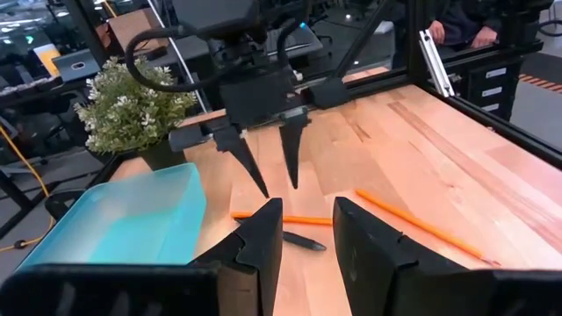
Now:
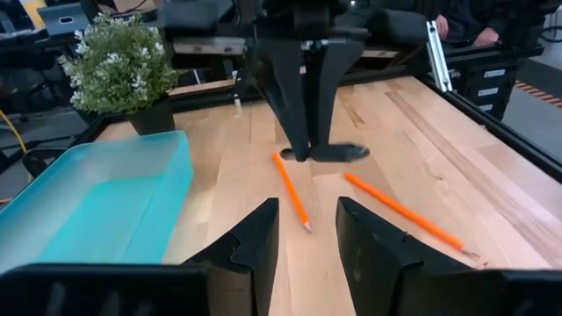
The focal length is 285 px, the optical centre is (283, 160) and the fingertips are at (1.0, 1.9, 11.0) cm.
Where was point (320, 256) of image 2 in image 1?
[334, 273]
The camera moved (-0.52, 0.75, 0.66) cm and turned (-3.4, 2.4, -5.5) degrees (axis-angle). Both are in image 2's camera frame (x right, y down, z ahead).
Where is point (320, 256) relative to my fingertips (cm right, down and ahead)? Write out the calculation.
Match in image 1: (334, 273)
Lens distortion: small
With the camera's turn undone = (334, 273) rotated by (3.4, -2.4, 5.5) degrees = (311, 257)
Disparity in x = 311 - 320 = -9 px, too small to triangulate
Depth ~ 29.2 cm
Right of the camera = (x - centre x) * depth / focal length = (320 - 283) * 29.2 / 285 = 3.8 cm
Down from the camera = (y - centre y) * depth / focal length = (256 - 160) * 29.2 / 285 = 9.8 cm
Offset = (right, down, depth) - fingertips = (3.8, 9.8, 29.2) - (1.0, 1.9, 11.0) = (2.8, 7.9, 18.2) cm
Between the fingers? no
